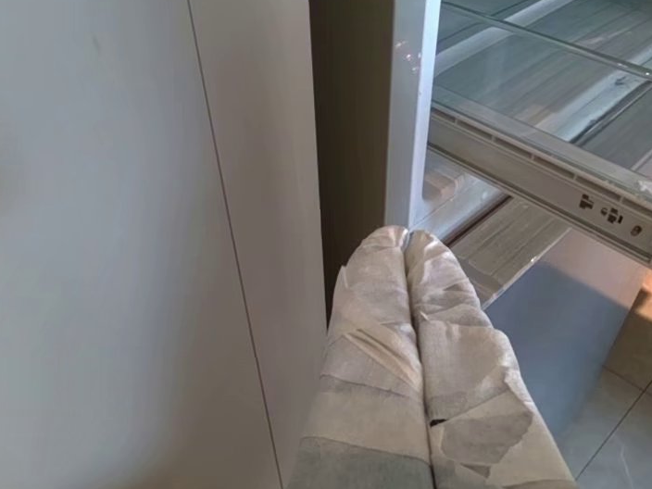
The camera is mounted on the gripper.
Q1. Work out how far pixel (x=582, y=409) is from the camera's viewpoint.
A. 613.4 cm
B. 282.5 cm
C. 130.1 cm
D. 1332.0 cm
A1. C

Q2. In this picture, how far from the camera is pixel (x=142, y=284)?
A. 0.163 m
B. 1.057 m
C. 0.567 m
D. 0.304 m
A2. D

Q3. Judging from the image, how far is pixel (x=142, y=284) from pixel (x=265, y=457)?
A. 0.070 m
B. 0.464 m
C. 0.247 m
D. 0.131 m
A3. C

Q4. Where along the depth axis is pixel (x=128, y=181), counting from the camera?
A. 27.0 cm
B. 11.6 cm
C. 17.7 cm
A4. A

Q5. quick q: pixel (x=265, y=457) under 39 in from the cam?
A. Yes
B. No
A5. A

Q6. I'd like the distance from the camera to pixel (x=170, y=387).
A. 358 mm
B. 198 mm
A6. A

